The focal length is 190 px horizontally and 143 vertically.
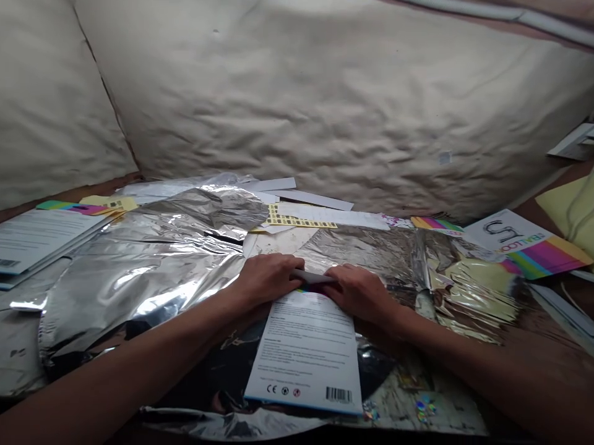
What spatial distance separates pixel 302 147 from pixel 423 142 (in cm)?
30.6

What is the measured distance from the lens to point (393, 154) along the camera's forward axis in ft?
1.663

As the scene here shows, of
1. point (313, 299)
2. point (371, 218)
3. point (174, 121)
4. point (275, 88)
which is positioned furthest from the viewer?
point (371, 218)

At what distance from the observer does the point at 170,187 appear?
0.555 meters

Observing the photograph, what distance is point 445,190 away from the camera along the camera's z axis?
0.597 meters

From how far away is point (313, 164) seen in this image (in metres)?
0.552

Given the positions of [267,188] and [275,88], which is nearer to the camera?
[275,88]

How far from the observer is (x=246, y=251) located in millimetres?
420

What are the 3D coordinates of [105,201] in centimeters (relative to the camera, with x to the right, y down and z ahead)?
(-48.0, -7.0, 48.9)

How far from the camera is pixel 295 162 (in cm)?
55.1

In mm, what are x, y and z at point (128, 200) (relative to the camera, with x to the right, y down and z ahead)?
(-421, -74, 489)

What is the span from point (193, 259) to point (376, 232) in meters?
0.489

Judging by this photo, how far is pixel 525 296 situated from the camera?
1.490 feet

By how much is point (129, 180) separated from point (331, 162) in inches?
24.05

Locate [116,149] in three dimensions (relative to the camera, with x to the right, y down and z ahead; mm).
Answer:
(-472, -252, 511)

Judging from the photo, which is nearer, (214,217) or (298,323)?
(298,323)

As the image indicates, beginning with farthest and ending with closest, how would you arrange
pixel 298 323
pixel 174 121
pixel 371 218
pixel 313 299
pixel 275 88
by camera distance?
pixel 371 218
pixel 174 121
pixel 275 88
pixel 313 299
pixel 298 323

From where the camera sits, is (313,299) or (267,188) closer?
(313,299)

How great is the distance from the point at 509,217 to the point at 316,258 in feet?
2.100

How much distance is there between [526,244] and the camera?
1.710ft

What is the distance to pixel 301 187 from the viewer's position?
0.611 m

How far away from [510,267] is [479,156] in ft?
1.334

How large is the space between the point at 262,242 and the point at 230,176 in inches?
12.16
